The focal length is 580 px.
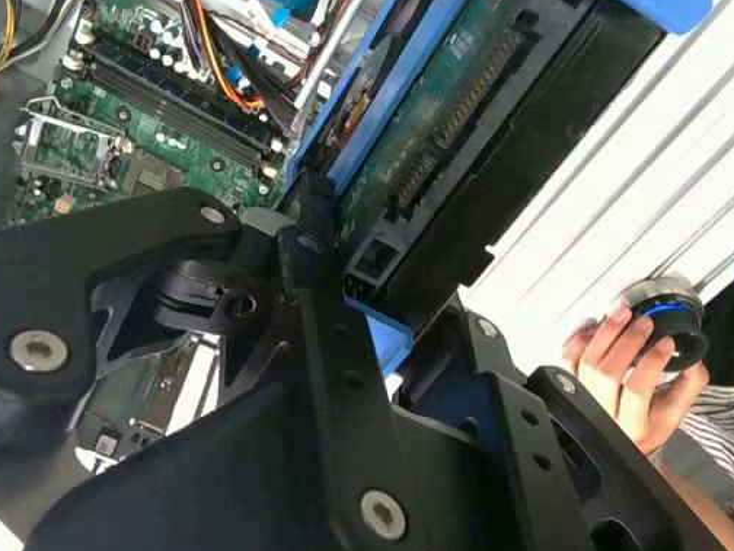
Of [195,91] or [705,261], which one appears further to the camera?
[705,261]

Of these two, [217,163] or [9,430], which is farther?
[217,163]

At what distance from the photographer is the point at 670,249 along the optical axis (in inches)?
18.93

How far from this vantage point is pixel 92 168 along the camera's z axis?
1.370ft

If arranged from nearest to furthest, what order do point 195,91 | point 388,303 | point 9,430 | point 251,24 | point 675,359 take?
point 9,430 < point 388,303 < point 251,24 < point 195,91 < point 675,359

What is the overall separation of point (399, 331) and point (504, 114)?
4.9 cm

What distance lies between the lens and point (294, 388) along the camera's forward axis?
8.5 cm

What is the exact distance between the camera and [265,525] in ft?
0.220

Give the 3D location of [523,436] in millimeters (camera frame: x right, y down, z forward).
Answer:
(24, 25, 93)

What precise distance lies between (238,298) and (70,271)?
0.117 feet

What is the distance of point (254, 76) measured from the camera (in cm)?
32.9

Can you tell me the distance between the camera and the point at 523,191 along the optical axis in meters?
0.115

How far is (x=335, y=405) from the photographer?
78 millimetres

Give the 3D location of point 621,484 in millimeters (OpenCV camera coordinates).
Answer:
(45, 37, 106)

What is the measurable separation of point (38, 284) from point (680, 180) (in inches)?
18.52

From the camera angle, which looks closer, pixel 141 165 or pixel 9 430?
pixel 9 430

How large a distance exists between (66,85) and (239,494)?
405mm

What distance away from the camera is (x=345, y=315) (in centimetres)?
9.8

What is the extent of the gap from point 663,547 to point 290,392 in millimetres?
64

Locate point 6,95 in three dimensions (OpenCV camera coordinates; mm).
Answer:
(-240, -120, 363)

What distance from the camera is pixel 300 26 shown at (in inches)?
12.63

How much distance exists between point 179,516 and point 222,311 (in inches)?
2.11

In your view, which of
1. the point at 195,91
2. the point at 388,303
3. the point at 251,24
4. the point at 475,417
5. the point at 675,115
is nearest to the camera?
the point at 475,417
